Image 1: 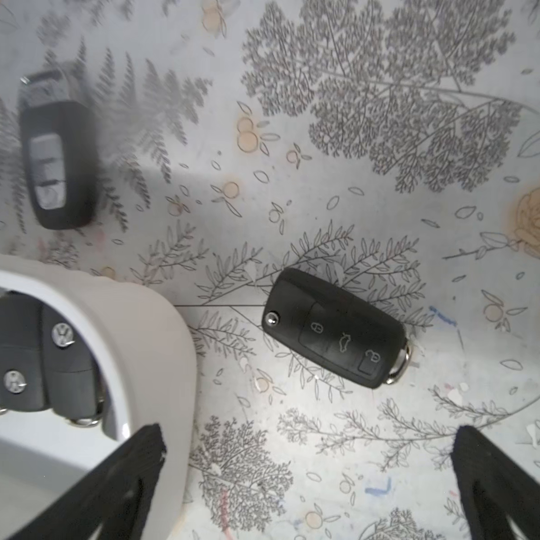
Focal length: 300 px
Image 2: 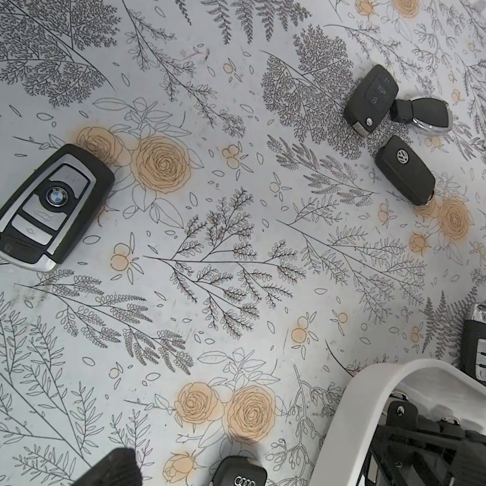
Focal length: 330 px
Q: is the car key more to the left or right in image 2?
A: Right.
